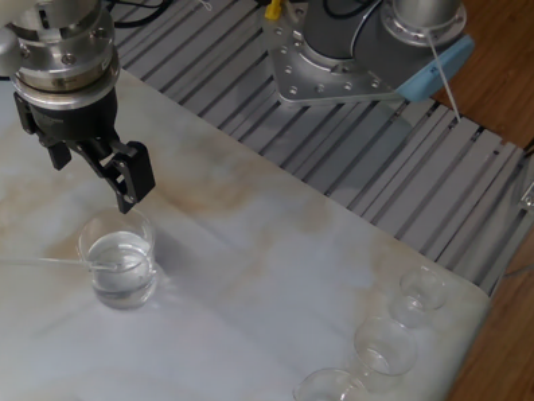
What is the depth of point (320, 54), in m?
0.998
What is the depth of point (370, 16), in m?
0.892
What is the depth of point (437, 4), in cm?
77.6
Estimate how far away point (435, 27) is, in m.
0.809
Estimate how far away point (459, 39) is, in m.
0.843
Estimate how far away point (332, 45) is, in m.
0.971
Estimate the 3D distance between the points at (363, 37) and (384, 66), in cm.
5.3
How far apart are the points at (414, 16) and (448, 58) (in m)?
0.081
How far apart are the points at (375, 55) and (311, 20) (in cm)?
13.2
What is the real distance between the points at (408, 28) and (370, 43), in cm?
8.1
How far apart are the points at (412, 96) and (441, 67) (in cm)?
5.9
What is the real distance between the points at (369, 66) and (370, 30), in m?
0.055
